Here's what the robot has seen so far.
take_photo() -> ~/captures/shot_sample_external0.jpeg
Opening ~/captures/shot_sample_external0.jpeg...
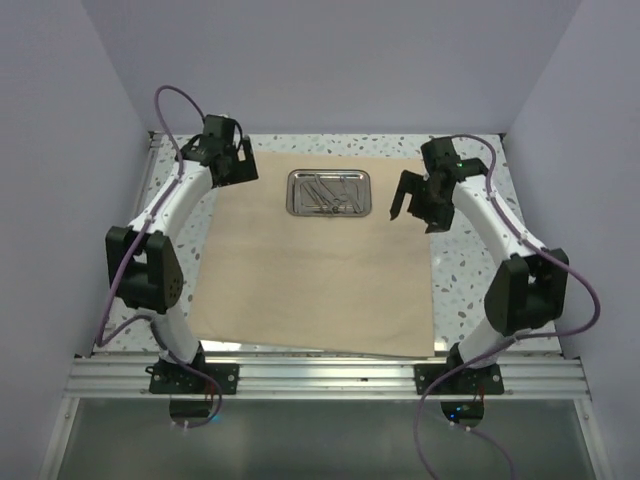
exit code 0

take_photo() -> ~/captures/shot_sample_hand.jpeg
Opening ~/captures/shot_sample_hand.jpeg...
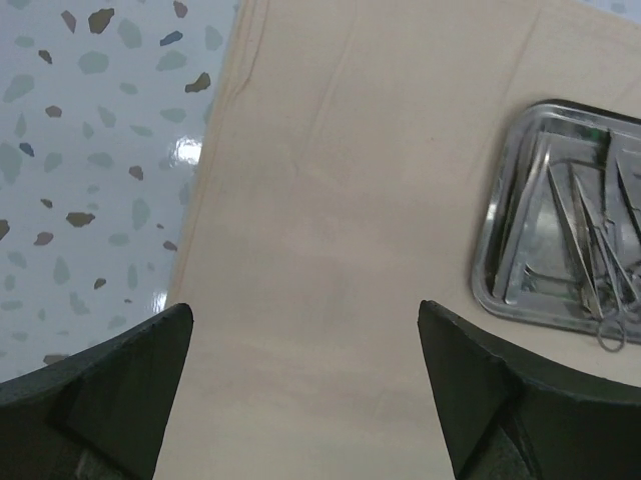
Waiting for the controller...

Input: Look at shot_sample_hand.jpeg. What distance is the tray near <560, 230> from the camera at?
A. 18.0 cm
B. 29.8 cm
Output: B.
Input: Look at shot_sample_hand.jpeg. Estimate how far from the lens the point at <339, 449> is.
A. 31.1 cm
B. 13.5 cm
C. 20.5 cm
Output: A.
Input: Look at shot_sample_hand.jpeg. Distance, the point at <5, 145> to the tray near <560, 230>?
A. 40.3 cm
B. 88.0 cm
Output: A.
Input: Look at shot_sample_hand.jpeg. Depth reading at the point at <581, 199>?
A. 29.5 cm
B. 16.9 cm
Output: A.
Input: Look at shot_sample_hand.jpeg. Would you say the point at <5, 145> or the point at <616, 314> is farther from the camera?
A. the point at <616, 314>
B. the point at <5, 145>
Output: A.
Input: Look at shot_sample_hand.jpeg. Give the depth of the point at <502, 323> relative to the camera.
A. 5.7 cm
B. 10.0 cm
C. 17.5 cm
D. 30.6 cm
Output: D.
